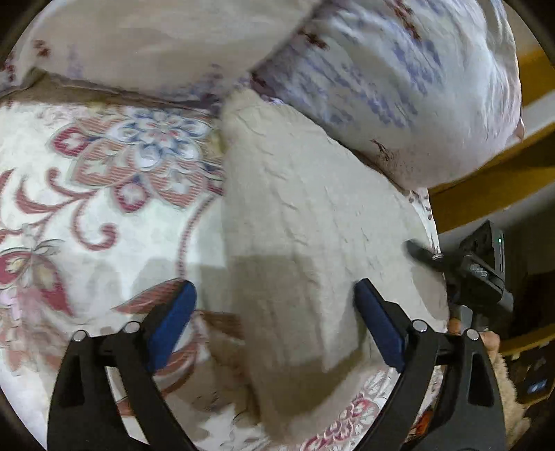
the floral bedspread seen at (104, 174) camera distance ... 9.1 cm
